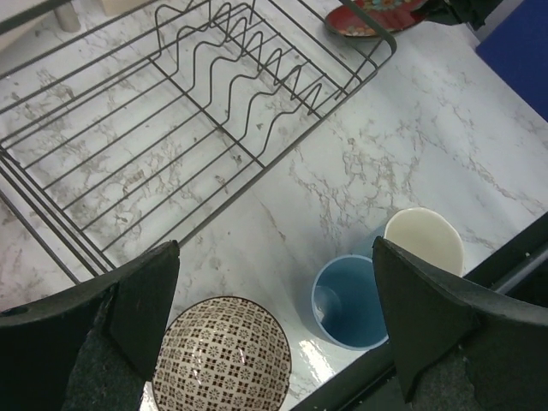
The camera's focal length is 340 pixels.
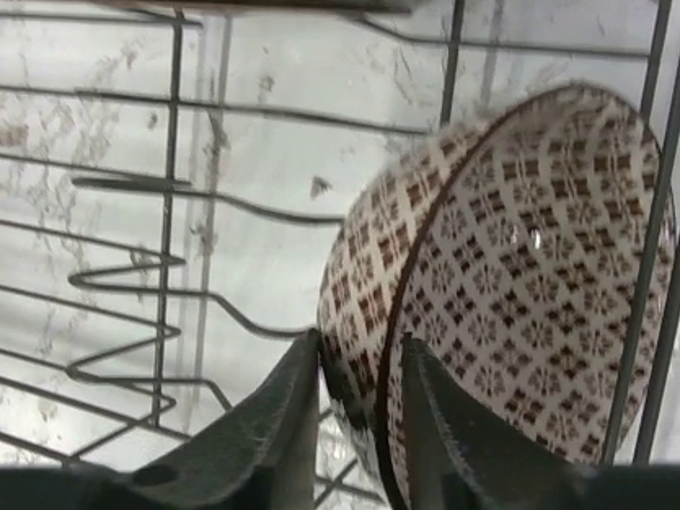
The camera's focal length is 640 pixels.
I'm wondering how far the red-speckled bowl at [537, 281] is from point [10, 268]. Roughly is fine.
260 millimetres.

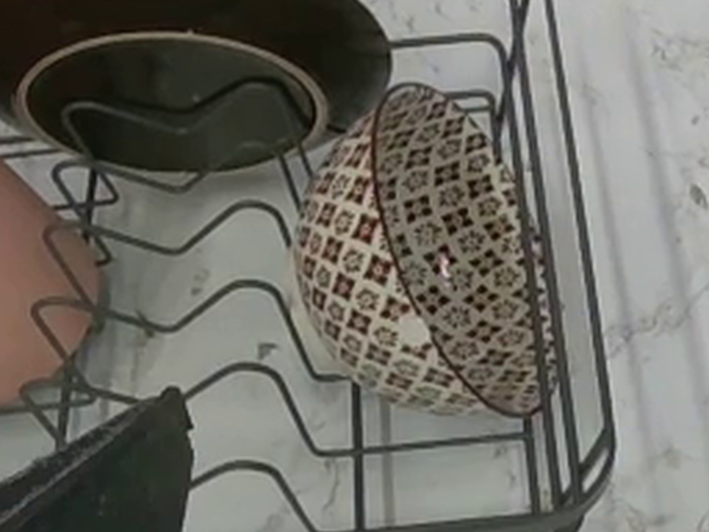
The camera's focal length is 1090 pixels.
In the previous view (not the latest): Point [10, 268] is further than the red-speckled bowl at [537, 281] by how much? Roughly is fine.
123 millimetres.

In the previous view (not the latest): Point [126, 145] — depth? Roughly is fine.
291 millimetres.

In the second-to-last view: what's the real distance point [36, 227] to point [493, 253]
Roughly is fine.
229 millimetres.

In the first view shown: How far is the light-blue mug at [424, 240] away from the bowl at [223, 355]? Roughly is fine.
233 millimetres.

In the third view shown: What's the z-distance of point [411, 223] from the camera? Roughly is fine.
408 millimetres.

